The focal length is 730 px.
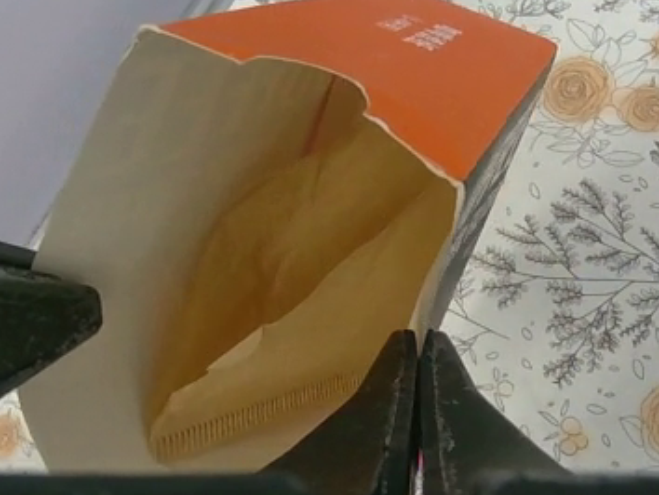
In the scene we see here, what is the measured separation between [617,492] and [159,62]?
0.112 meters

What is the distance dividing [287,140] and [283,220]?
0.079 ft

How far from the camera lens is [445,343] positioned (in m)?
0.136

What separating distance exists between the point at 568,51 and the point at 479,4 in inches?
2.56

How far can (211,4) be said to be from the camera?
0.542 m

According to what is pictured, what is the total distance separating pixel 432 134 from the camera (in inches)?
4.93

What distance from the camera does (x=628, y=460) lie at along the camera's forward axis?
32.1 cm

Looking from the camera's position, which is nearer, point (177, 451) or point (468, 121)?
point (468, 121)

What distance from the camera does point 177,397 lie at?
0.180m

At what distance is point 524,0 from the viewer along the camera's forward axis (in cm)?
41.4

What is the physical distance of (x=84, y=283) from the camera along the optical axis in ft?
0.517

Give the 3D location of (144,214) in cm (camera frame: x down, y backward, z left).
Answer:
(-0.7, -15.3, 3.7)

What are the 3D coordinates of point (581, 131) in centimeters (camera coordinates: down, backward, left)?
(-6.2, -37.6, -13.4)

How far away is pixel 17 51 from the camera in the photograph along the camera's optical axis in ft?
1.681

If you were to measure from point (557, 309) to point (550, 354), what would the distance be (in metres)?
0.023

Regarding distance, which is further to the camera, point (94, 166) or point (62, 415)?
point (62, 415)

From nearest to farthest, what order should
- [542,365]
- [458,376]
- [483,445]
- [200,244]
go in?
1. [483,445]
2. [458,376]
3. [200,244]
4. [542,365]

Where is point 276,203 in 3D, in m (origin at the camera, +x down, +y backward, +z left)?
(-0.010, -0.170, 0.012)

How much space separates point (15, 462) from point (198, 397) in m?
0.348

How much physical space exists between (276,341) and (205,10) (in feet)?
1.396

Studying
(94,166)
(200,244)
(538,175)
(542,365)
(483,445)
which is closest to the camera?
(483,445)

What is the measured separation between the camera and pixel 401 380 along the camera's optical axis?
114mm

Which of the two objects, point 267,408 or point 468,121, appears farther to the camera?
point 267,408
